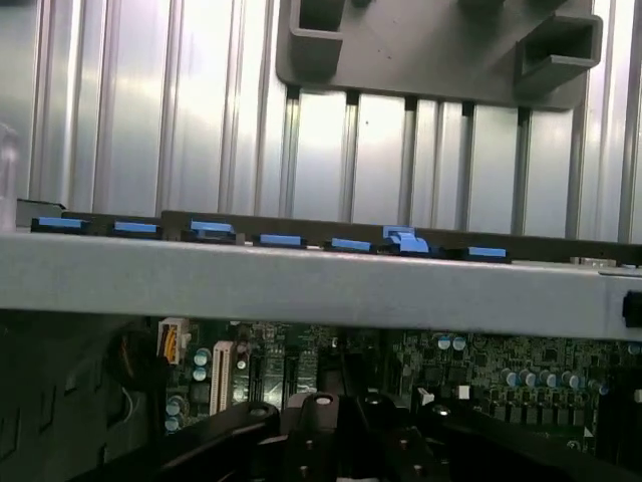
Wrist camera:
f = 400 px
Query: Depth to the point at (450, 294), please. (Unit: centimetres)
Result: Approx. 9.2 centimetres
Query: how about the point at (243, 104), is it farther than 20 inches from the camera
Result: No
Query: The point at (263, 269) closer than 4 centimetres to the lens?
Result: No
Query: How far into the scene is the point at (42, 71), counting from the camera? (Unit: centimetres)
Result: Approx. 24.6 centimetres
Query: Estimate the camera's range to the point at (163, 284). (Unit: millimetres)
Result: Approx. 88 millimetres
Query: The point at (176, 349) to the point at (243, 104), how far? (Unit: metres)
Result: Approx. 0.156 metres
